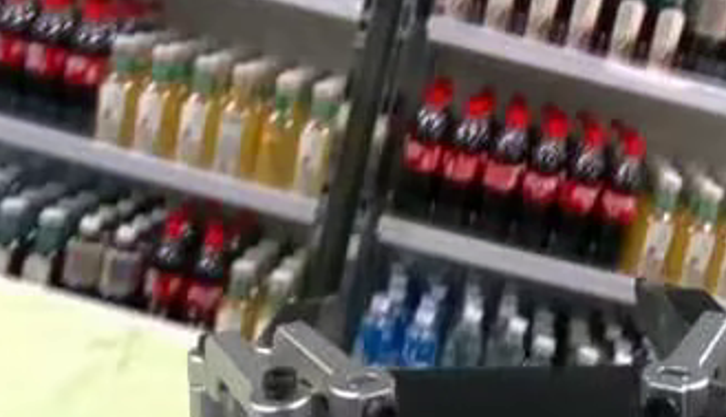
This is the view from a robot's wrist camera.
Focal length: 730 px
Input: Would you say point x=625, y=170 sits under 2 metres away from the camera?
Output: yes
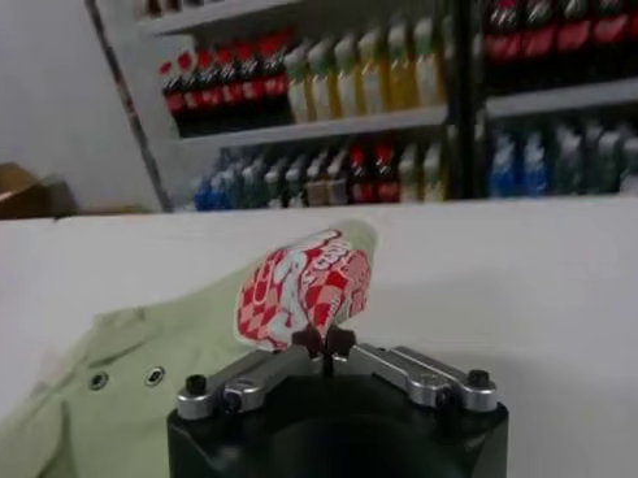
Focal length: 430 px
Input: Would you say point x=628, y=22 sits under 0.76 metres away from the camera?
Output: no
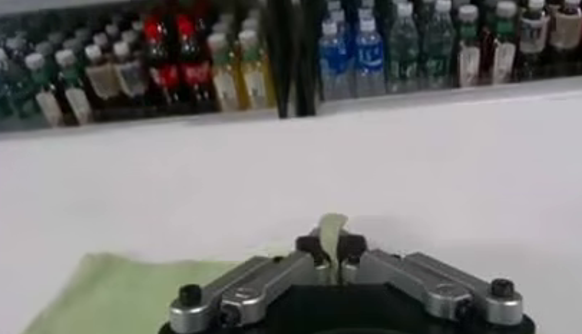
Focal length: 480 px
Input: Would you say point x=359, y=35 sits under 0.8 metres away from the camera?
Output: no
